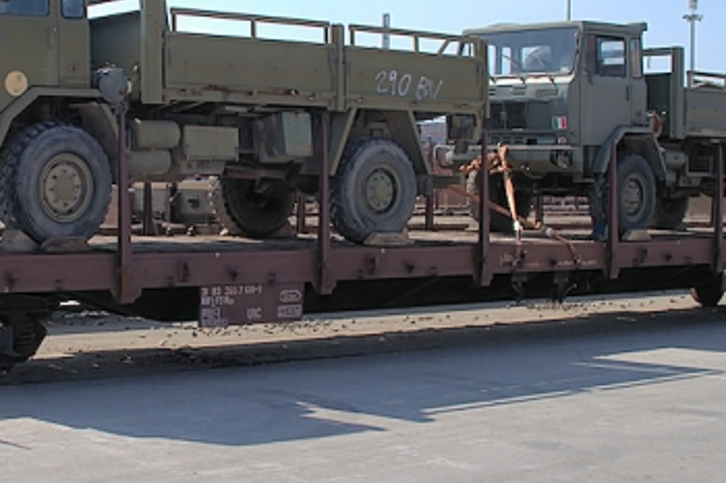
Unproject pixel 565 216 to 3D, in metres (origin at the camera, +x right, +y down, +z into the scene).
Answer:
(3.12, -0.40, 20.71)

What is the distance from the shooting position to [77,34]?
1057cm

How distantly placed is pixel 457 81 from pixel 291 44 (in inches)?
90.8

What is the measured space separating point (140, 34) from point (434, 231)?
6542 millimetres

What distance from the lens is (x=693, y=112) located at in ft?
55.3

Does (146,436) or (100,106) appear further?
(100,106)

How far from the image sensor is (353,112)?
1260cm

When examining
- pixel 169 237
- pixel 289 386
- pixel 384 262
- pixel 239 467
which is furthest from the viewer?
pixel 169 237

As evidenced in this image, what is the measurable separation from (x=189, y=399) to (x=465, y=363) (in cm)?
343

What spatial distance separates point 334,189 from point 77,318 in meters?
4.34

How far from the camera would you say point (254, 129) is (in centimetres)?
1233

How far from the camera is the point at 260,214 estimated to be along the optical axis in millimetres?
14264

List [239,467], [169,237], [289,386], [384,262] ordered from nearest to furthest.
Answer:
[239,467] < [289,386] < [384,262] < [169,237]

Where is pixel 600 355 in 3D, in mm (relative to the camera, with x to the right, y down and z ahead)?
(2357, 1136, 13412)

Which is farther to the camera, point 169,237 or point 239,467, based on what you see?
point 169,237

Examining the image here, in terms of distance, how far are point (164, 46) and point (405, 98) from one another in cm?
289

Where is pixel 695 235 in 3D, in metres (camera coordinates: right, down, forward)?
(4.33, -0.09, 17.65)

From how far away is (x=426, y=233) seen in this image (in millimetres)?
16213

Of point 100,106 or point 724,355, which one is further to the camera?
point 724,355

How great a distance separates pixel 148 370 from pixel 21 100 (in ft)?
8.95

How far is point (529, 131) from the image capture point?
610 inches

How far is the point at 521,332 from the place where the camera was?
15562mm

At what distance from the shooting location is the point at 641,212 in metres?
16.2
